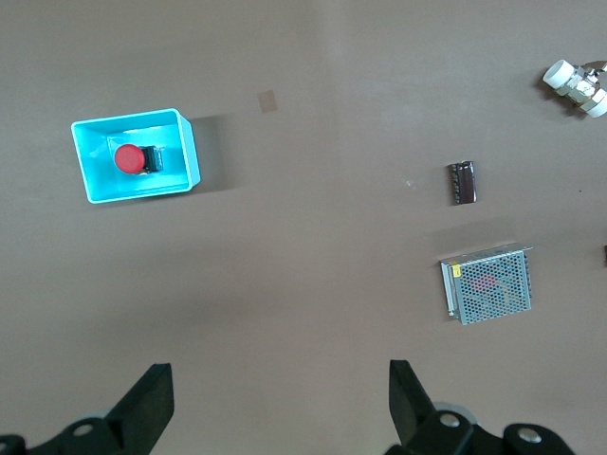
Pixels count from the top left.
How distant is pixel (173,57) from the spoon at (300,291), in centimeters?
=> This image doesn't seem to have a spoon in it.
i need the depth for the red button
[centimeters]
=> Around 47.5 cm
